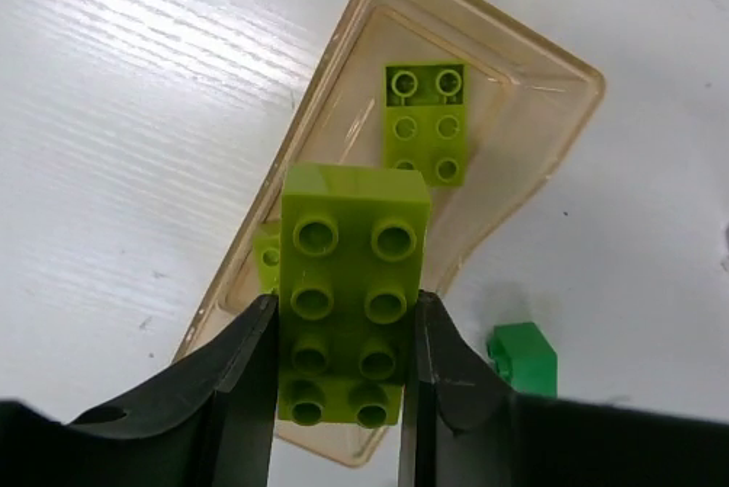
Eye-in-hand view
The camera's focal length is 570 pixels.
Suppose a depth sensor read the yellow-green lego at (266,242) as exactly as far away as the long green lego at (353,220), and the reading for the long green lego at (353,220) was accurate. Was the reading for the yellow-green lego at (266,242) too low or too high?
too low
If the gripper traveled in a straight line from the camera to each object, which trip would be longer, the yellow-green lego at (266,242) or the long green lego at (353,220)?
the yellow-green lego
